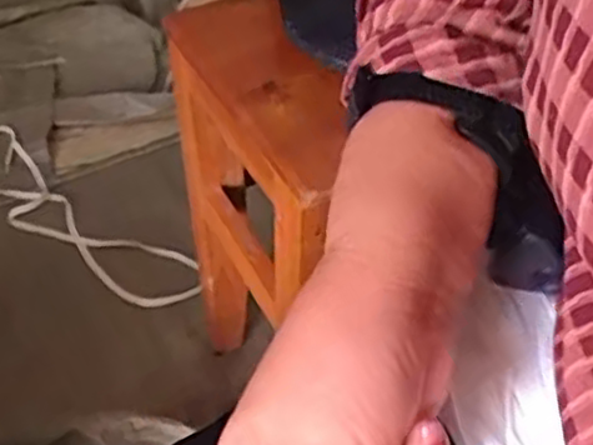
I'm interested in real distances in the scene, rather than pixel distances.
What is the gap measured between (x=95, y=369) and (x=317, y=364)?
2.294ft

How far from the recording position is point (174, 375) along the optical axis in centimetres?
92.1

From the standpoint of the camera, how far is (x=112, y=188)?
115.0 cm

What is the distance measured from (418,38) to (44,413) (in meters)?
0.658

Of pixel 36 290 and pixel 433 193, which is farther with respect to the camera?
pixel 36 290

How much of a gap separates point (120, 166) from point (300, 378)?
0.963 metres

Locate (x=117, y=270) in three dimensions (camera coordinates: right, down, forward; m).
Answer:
(-0.224, 0.060, 1.052)

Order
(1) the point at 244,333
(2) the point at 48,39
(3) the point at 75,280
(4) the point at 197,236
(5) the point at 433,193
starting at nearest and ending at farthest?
(5) the point at 433,193 < (4) the point at 197,236 < (1) the point at 244,333 < (3) the point at 75,280 < (2) the point at 48,39

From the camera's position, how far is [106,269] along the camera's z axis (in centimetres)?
105.8

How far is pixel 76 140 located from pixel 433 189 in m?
1.008

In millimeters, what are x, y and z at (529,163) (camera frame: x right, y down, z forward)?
(91, -23, 328)

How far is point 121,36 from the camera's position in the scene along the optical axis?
1.393 metres

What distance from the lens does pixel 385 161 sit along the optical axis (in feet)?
1.026

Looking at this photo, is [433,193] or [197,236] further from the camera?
[197,236]

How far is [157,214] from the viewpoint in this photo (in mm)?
1115

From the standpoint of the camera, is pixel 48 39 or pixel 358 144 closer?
pixel 358 144

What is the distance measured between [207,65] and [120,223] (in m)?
0.525

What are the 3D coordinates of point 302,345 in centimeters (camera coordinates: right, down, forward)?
(0.2, 4.0, 27.6)

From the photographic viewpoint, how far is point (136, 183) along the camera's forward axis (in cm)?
115.6

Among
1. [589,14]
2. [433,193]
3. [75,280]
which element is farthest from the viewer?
[75,280]

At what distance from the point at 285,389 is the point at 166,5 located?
1322 millimetres

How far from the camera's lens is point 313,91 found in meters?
0.597

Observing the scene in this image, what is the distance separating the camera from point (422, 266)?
0.285 metres
